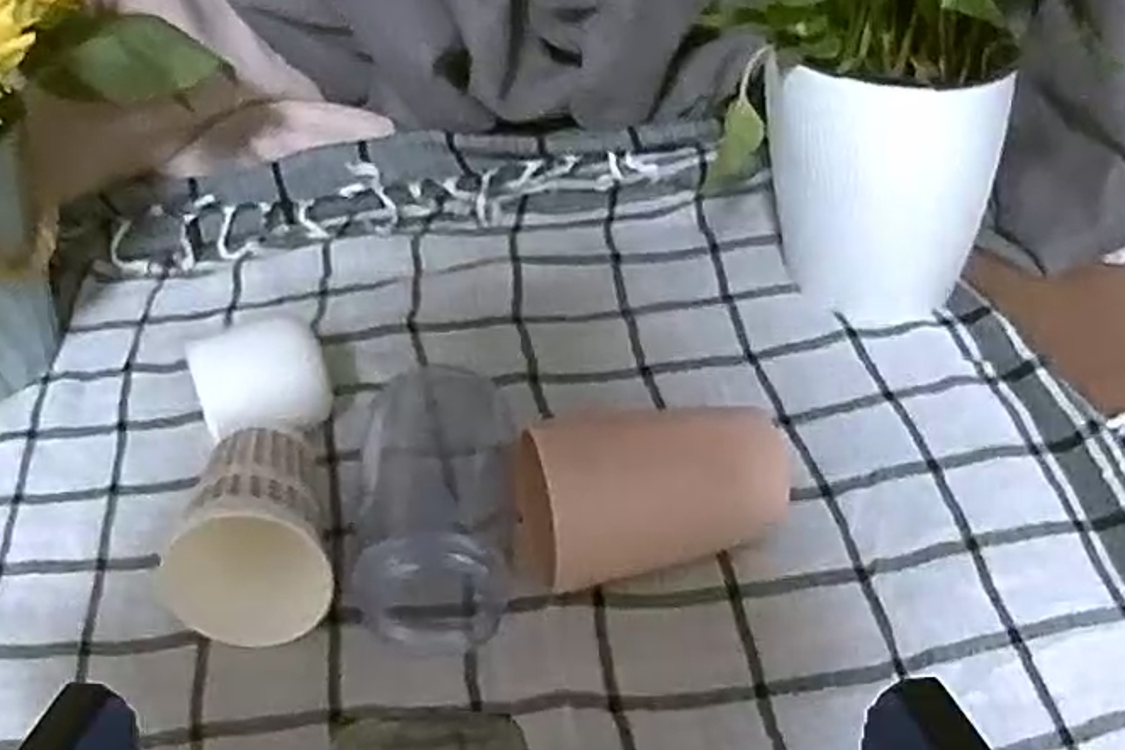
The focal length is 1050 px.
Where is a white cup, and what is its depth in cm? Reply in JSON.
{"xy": [260, 370], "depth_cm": 50.6}
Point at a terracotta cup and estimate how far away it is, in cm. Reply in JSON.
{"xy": [650, 498], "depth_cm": 41.6}
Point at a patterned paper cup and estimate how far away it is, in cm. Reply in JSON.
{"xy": [251, 540], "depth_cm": 41.4}
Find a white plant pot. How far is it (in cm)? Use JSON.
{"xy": [888, 189], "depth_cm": 50.3}
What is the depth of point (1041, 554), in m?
0.43
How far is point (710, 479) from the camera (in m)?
0.42
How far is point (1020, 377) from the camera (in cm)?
51.4
